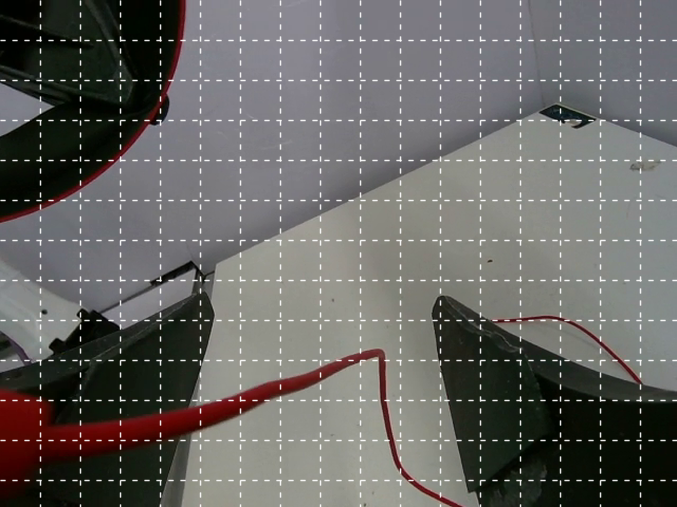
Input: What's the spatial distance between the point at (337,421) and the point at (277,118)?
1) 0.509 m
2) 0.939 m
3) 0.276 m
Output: 1) 0.509 m
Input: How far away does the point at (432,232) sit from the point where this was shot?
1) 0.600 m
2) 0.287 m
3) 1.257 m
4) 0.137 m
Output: 1) 0.600 m
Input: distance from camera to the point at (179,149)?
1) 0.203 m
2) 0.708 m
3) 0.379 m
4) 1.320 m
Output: 2) 0.708 m
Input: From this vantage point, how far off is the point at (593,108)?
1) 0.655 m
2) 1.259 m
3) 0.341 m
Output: 1) 0.655 m
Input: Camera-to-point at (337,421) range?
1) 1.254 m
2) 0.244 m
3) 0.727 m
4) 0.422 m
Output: 4) 0.422 m
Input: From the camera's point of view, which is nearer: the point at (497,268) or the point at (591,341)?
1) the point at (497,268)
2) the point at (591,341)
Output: 2) the point at (591,341)
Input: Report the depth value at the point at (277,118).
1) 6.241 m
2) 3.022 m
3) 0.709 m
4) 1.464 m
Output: 3) 0.709 m
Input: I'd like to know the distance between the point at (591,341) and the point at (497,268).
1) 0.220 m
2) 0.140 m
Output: 2) 0.140 m
